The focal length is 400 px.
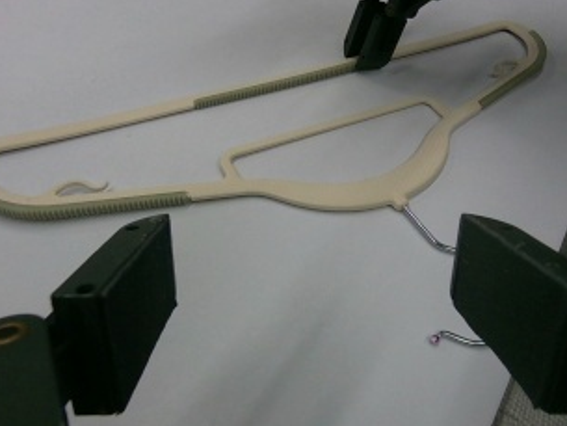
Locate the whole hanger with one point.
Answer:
(335, 186)

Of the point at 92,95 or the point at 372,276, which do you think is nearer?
the point at 372,276

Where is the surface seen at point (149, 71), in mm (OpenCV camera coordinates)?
(-94, -99, 281)

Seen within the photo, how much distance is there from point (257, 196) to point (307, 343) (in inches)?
3.28

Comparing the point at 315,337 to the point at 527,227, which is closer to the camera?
the point at 315,337

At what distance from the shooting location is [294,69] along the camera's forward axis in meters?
0.295

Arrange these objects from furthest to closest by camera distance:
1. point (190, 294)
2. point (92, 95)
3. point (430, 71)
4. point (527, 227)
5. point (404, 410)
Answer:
point (430, 71) > point (92, 95) > point (527, 227) > point (190, 294) > point (404, 410)

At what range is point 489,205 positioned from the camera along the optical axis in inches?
8.93

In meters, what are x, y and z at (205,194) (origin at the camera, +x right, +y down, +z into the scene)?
(-0.041, -0.010, 0.212)

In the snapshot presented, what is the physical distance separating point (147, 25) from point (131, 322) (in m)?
0.309

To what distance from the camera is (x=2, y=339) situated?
0.204 feet

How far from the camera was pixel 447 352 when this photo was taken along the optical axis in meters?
0.173

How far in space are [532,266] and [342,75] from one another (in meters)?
0.247

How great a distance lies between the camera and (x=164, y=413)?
149 mm

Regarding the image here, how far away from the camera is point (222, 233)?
0.661 feet

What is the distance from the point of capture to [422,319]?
18.1 cm

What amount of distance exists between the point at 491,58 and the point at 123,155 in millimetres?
286

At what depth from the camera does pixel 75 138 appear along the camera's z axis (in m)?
0.236
